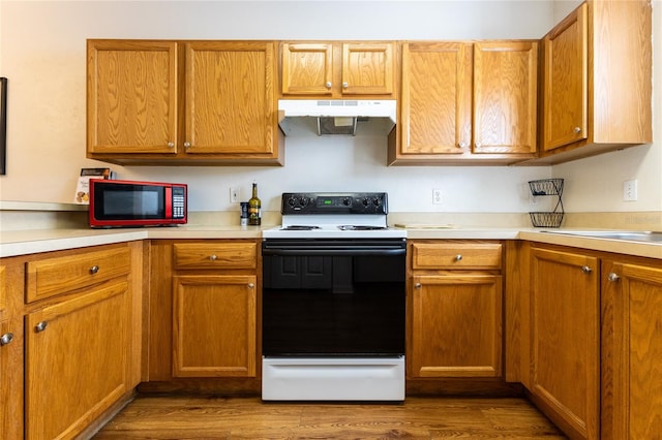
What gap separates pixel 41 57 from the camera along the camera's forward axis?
2.29 meters

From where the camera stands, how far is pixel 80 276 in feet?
4.14

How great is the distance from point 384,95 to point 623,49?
3.56 ft

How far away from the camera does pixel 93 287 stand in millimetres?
1348

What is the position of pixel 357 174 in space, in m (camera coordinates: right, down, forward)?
(0.18, -0.31, 2.30)

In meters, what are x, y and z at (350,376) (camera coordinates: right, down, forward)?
(0.09, 0.77, 1.69)

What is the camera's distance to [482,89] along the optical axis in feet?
6.34

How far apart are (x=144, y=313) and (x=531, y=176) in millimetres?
2430

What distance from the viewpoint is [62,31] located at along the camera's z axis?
7.52ft

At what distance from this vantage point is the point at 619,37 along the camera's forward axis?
155 centimetres

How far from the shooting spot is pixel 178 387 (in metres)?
1.76

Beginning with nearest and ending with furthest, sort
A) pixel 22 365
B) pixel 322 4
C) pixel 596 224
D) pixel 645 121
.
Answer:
pixel 22 365 < pixel 645 121 < pixel 596 224 < pixel 322 4

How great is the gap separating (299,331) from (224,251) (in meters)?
0.54

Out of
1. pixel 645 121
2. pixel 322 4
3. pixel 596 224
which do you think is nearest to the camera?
pixel 645 121

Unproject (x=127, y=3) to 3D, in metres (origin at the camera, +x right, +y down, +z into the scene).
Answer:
(-1.34, -1.43, 2.28)

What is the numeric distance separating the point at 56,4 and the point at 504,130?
9.73 ft

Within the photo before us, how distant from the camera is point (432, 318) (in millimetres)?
1707

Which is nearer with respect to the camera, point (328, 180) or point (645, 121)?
point (645, 121)

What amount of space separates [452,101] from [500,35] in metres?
0.75

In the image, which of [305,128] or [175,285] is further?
[305,128]

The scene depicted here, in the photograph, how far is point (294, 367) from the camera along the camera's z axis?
170cm

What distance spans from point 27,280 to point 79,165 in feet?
5.10

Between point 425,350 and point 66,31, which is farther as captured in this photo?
point 66,31
